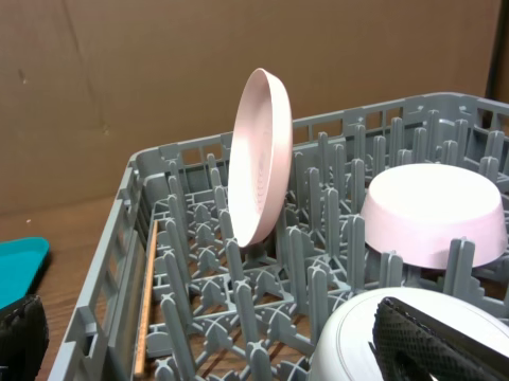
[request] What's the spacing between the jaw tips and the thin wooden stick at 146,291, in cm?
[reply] About 27.1 cm straight-line.
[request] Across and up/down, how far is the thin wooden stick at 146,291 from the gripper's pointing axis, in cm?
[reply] It's 6.4 cm left and 16.8 cm down in the gripper's frame.
